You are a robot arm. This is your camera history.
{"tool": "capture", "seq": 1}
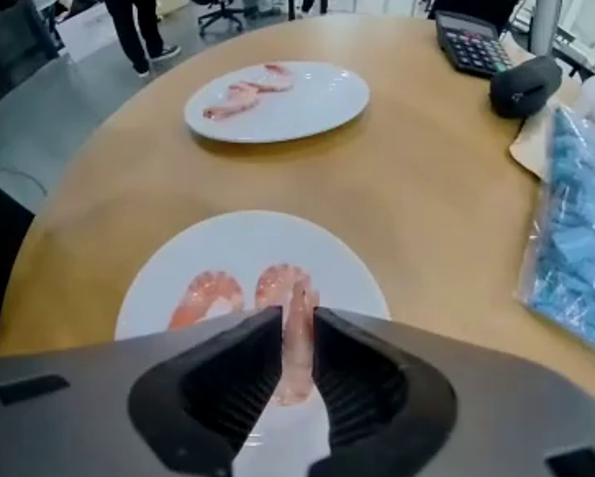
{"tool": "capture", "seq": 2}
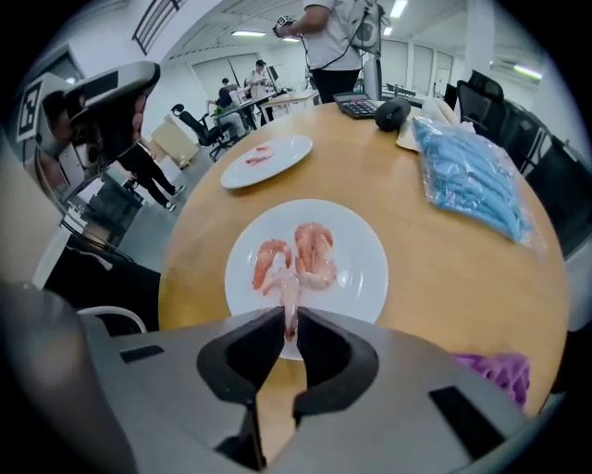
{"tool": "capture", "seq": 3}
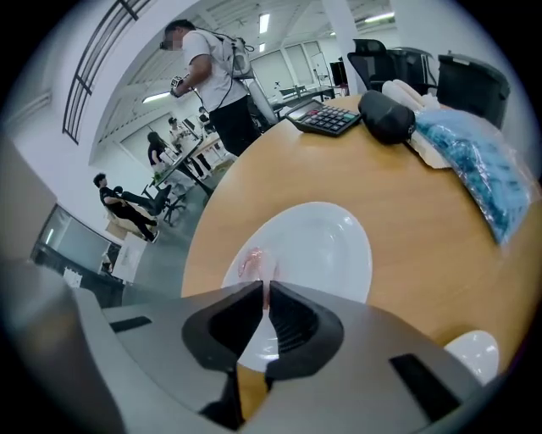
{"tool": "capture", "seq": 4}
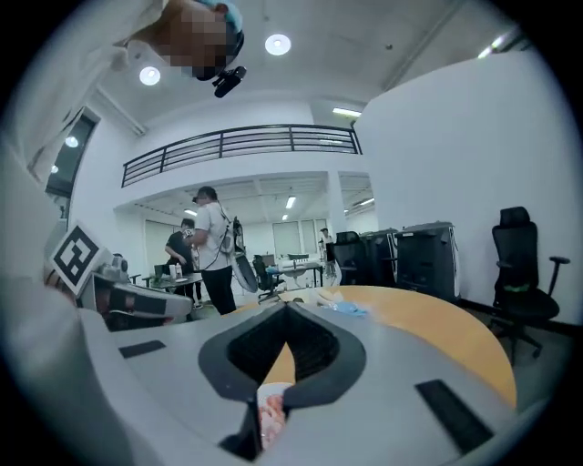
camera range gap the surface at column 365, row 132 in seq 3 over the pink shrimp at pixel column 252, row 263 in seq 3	0.044 m
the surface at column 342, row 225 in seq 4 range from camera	2.538 m
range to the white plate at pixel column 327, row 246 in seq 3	0.114 m
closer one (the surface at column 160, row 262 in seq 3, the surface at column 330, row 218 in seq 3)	The surface at column 330, row 218 in seq 3
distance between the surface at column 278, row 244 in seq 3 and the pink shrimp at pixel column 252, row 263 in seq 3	0.035 m
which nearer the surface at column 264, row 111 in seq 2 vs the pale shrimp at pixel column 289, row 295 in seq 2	The pale shrimp at pixel column 289, row 295 in seq 2
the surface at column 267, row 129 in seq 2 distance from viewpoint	0.346 m
